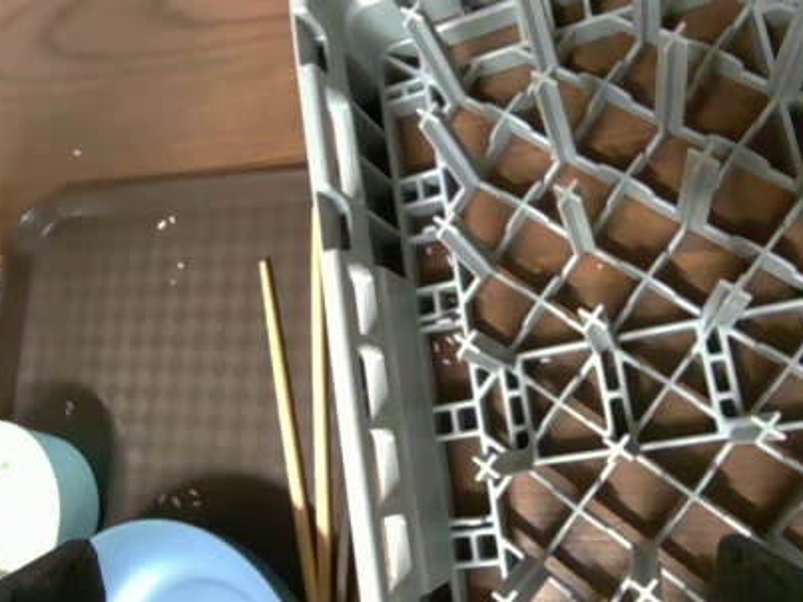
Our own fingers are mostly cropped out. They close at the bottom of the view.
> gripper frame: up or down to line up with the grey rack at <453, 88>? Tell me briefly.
You'd move up.
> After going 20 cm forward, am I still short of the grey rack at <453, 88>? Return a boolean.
True
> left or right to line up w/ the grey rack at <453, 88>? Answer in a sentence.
The lateral correction needed for the grey rack at <453, 88> is to the right.
